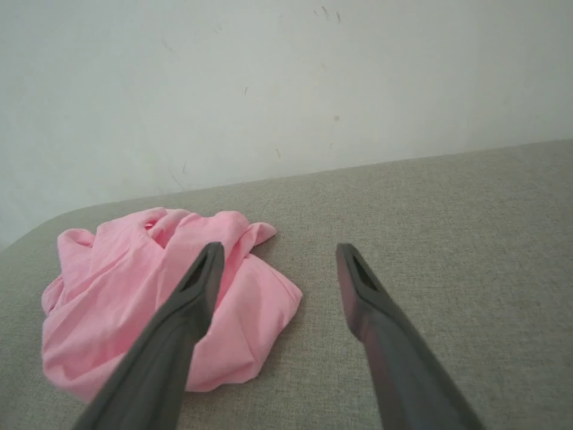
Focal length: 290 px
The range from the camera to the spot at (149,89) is 56.4 centimetres.
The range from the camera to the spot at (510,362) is 16.2 centimetres.
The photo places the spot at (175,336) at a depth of 7.1 centimetres.
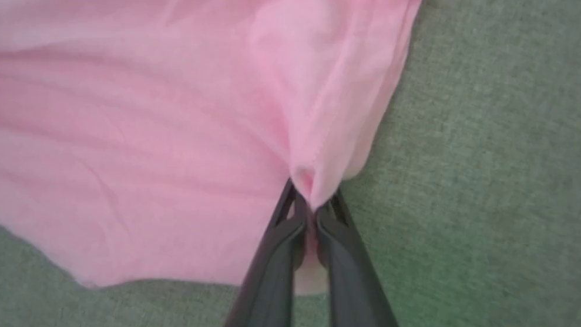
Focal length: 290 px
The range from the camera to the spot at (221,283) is 11.1 centimetres.
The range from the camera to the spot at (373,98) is 9.4 centimetres.
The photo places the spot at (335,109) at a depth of 9.1 centimetres.
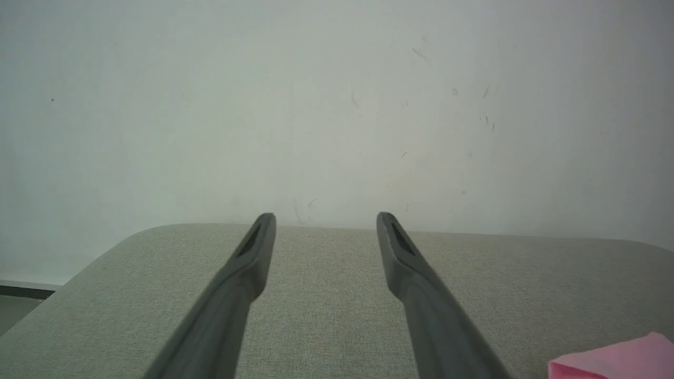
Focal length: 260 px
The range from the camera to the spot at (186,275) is 33.7 centimetres.
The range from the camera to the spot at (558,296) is 31.3 centimetres.
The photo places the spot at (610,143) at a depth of 54.7 centimetres.
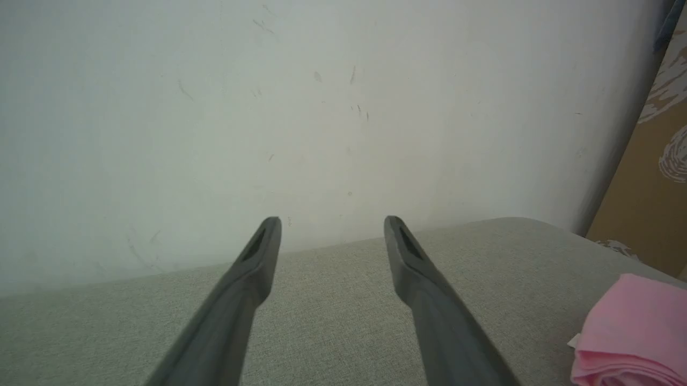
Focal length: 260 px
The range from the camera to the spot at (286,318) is 26.9 centimetres.
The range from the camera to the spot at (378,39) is 44.3 centimetres.
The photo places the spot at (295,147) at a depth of 46.1 centimetres.
